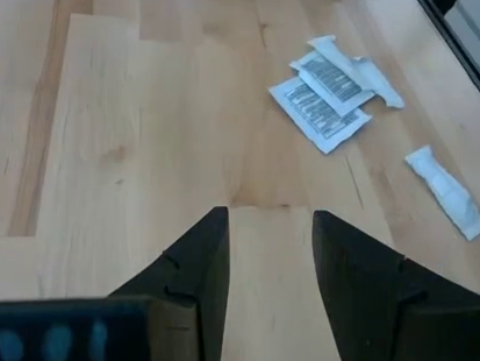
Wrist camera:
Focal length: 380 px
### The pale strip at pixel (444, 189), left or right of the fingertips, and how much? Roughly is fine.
Right: 12 cm

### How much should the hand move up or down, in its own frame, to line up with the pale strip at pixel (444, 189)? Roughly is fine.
Down: 4 cm

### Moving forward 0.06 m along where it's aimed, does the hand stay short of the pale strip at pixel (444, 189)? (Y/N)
Y

